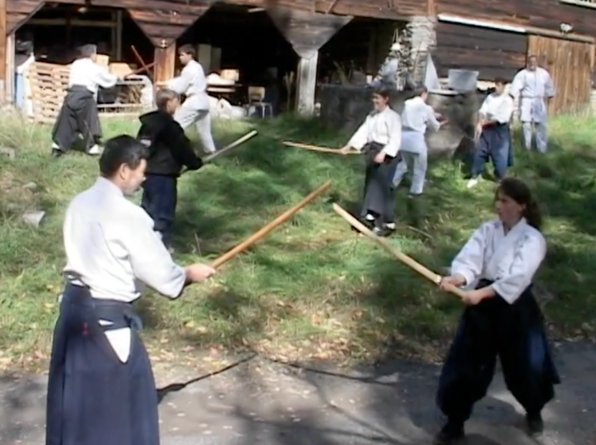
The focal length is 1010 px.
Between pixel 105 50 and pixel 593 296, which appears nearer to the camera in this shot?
pixel 593 296

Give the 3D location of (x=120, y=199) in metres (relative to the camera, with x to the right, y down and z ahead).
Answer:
(-0.71, -0.09, 4.09)

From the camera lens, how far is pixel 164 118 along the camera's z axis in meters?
7.99

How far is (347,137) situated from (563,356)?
7562 mm

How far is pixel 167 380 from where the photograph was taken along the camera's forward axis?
6469 mm

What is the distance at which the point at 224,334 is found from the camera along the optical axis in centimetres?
727

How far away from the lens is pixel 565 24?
21.5 m

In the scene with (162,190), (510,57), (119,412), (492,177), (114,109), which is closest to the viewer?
(119,412)

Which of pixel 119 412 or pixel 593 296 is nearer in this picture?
pixel 119 412

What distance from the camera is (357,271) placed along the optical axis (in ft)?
28.9

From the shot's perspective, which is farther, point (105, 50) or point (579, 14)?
point (579, 14)

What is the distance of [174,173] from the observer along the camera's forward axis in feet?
26.9

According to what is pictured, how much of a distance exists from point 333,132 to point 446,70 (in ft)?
17.7

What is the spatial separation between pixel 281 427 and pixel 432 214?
5.77 meters

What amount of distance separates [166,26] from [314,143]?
371cm

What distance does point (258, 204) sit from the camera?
1093 centimetres

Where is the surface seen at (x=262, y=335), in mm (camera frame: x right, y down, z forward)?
(-255, 819, 7355)

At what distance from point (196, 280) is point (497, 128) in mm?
9132

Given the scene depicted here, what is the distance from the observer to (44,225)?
9.22 m

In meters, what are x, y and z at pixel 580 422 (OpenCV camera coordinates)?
(1.70, 1.20, 6.09)

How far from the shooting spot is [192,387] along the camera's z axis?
6.34m

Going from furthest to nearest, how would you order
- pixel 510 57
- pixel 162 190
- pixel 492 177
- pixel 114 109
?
pixel 510 57 → pixel 114 109 → pixel 492 177 → pixel 162 190

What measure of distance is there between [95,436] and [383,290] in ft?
14.9
